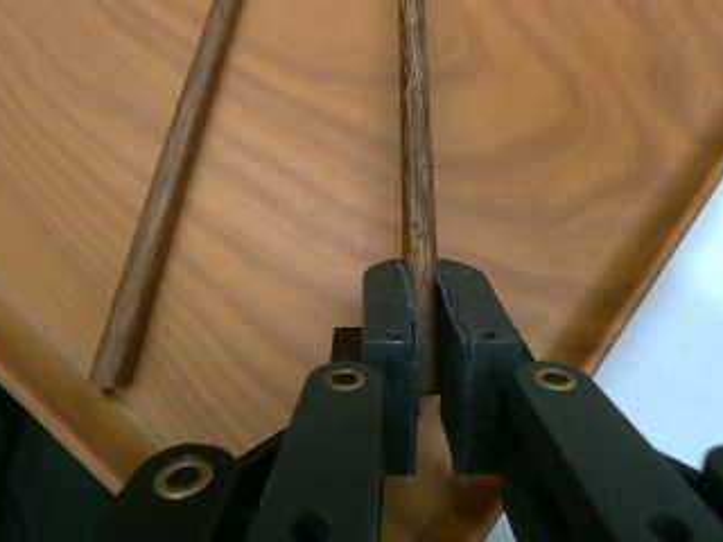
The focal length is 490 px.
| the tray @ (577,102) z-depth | 13.6 cm |
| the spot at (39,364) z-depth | 11.4 cm |
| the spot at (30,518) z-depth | 10.8 cm |
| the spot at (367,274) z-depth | 9.5 cm |
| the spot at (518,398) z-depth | 6.7 cm |
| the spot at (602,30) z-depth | 14.3 cm |
